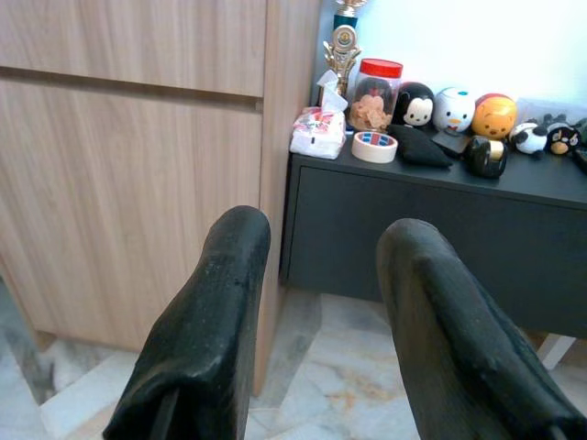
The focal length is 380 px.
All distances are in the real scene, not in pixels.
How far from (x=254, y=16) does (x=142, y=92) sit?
0.658 feet

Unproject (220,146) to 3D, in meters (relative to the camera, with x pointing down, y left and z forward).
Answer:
(-0.104, 0.116, 0.561)

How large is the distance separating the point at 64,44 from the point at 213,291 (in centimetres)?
59.7

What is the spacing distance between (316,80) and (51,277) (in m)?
0.764

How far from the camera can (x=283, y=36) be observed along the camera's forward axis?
51.3cm

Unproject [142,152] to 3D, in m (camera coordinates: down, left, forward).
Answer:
(-0.099, 0.245, 0.588)

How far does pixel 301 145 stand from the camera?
73.3 centimetres

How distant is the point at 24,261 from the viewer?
76.8 cm

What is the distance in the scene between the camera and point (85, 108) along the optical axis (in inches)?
22.13

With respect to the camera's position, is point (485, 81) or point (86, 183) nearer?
point (86, 183)

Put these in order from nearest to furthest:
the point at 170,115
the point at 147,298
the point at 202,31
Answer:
the point at 202,31
the point at 170,115
the point at 147,298

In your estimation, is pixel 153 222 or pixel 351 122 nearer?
pixel 153 222

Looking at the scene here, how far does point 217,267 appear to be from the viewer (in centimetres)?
7.2

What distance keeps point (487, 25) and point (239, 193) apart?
0.773 meters

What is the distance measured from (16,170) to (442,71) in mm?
980

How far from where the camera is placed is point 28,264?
77.1 cm

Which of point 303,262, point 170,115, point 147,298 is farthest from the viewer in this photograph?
point 303,262

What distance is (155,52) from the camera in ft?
1.644

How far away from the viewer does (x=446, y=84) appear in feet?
3.294

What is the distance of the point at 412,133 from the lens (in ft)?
2.751

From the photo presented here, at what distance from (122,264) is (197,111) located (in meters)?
0.371

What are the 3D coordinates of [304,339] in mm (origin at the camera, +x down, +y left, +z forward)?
(351, -19, 1060)

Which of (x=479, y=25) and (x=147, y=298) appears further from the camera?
(x=479, y=25)
